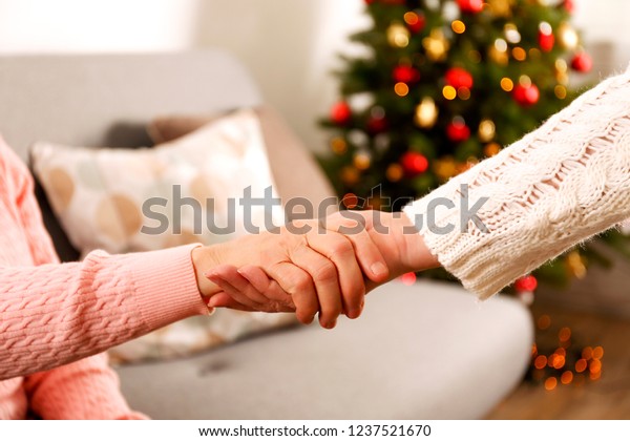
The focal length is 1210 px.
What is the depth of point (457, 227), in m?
1.344
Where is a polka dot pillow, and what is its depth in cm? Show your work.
Position in the image: (166, 211)
Edges: (36, 144), (292, 316)
Size in pixels = √((292 − 36)² + (316 − 144)²) = 308 px
Actual size ≈ 50.0 cm
Distance from the camera = focal length × actual size ÷ size in pixels = 1210 × 50.0 ÷ 308 = 196.4 cm
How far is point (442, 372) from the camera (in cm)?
191.0
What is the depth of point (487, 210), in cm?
133.6
